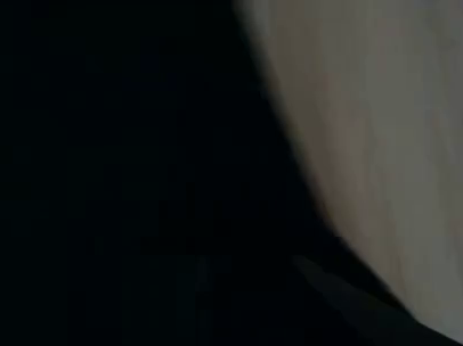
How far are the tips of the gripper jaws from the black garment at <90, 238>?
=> 97 mm from the fingertips.
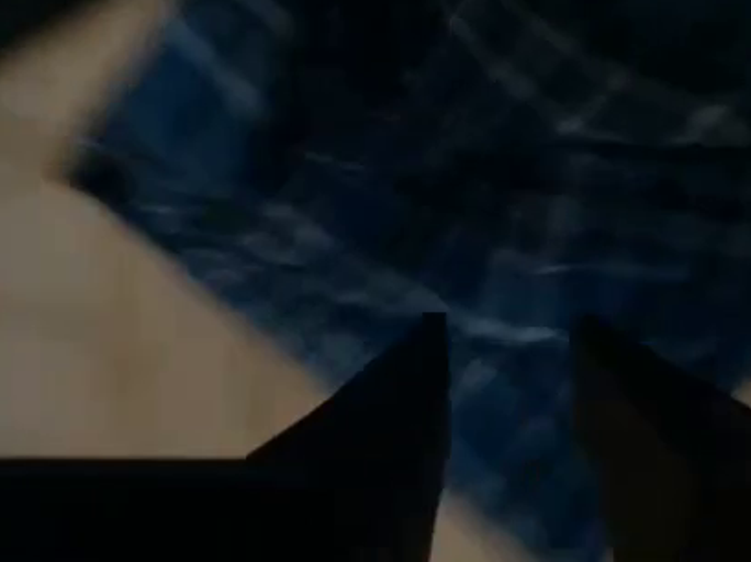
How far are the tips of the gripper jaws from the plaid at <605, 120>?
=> 145 mm from the fingertips.
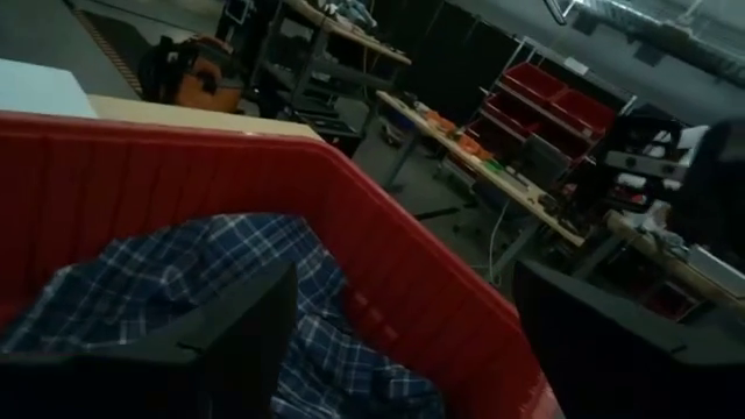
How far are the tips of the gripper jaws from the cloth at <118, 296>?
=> 416 mm from the fingertips.
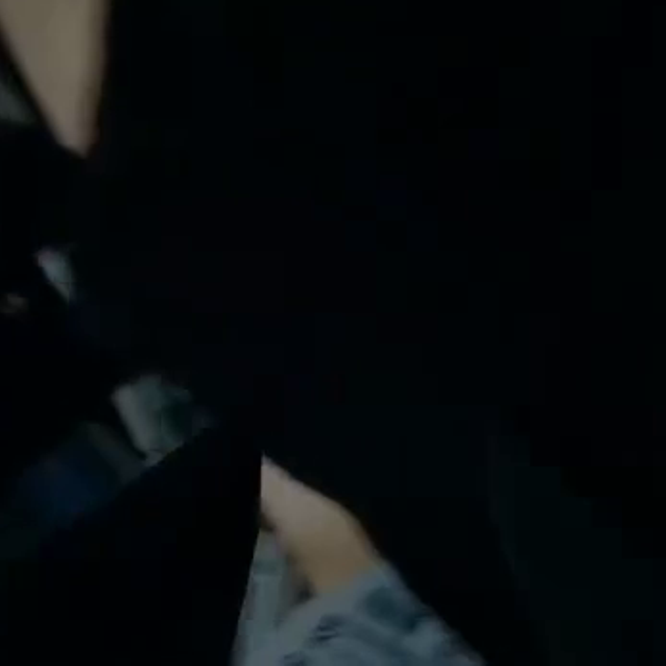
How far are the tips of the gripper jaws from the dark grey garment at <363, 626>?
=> 158 mm from the fingertips.
